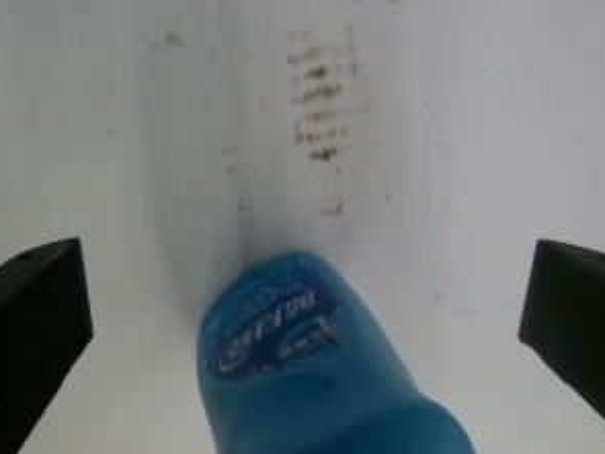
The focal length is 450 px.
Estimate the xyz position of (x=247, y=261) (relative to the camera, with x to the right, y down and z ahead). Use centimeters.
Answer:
(-3.3, 2.1, 26.2)

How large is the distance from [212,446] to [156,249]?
0.14 m

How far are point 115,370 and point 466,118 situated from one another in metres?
0.26

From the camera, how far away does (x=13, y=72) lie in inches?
8.46

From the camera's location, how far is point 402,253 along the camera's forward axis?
282 mm

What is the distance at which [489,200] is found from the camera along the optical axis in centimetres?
28.6

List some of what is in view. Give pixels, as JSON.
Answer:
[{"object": "blue bottle", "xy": [339, 379]}]

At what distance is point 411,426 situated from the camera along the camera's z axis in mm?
116

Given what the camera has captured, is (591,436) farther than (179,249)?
Yes

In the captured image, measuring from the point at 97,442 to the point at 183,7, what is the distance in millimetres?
260

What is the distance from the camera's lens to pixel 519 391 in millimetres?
323

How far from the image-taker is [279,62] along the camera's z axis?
24.3 cm

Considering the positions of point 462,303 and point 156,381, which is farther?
point 462,303

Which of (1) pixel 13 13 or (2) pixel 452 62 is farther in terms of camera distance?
(2) pixel 452 62

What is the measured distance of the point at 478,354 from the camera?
12.18 inches

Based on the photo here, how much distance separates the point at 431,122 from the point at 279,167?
0.09 m

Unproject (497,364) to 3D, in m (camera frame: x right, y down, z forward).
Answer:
(0.131, 0.093, 0.314)

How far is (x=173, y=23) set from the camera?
0.23m
